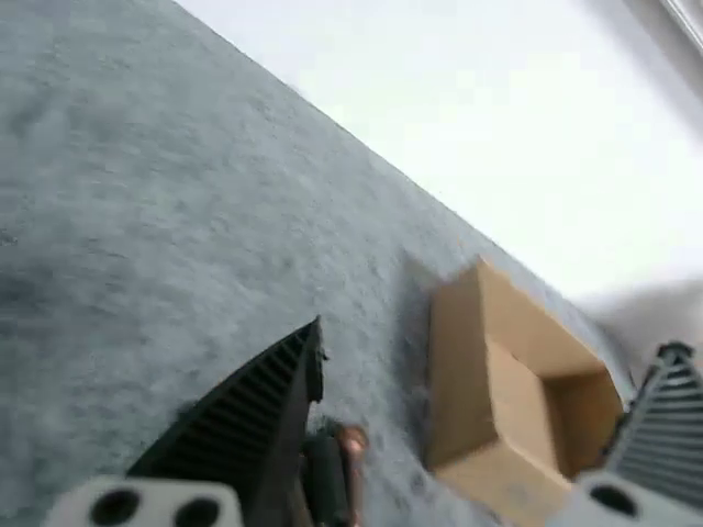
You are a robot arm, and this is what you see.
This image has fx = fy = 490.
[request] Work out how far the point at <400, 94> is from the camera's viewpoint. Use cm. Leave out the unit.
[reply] 43.2
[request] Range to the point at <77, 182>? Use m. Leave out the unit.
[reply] 0.230
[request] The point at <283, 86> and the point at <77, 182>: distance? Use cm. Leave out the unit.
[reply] 23.1
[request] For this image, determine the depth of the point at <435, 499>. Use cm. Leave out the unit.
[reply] 26.3
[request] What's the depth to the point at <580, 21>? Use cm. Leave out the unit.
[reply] 38.9
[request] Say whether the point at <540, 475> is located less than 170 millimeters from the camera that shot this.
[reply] No.
